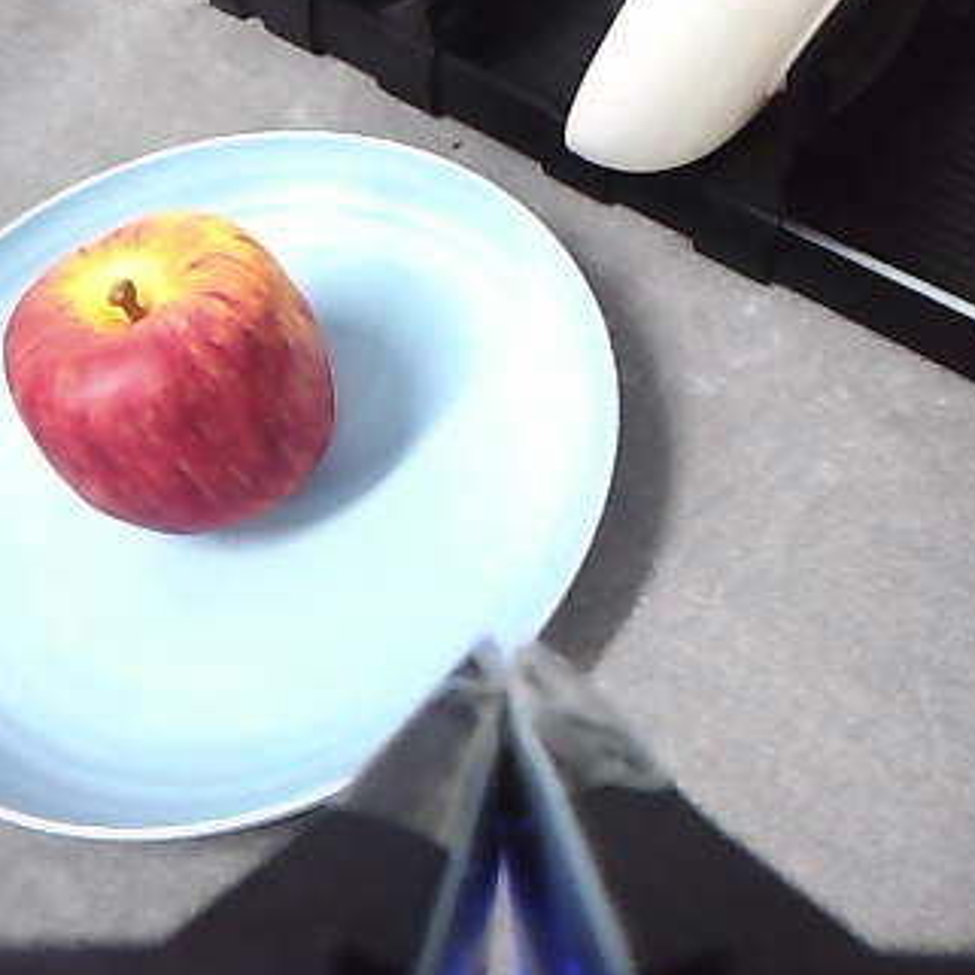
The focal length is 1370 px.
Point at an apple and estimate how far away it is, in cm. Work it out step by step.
Location: (168, 375)
Edges: (104, 239), (244, 518)
Size in pixels = √((244 - 104)² + (518 - 239)²) = 312 px
True size ≈ 7.1 cm
Depth = focal length × true size / size in pixels = 1370 × 7.1 / 312 = 31.2 cm
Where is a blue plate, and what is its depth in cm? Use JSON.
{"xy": [80, 672], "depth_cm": 32.5}
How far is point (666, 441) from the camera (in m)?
0.344
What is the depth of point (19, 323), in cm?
30.4
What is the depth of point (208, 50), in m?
0.446
